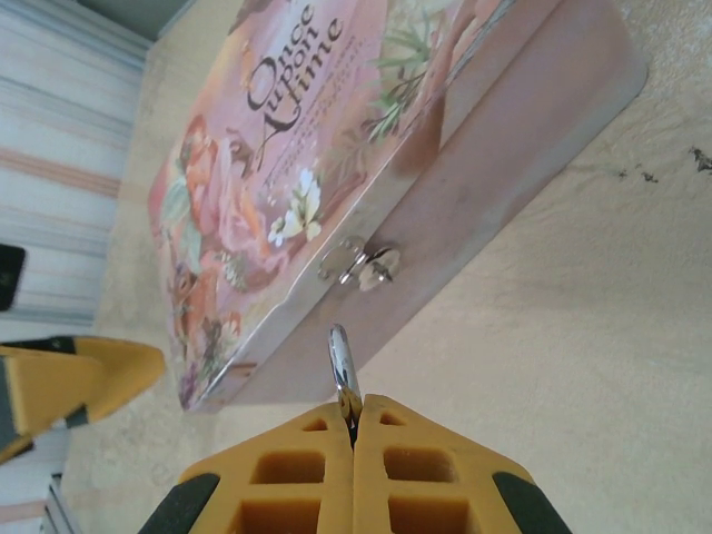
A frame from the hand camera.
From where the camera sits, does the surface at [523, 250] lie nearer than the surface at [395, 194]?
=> no
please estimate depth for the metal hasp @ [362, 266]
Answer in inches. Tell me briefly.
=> Estimated at 6.6 inches.
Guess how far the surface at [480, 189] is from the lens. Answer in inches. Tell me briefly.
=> 6.7 inches or so.
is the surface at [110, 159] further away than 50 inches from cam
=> no
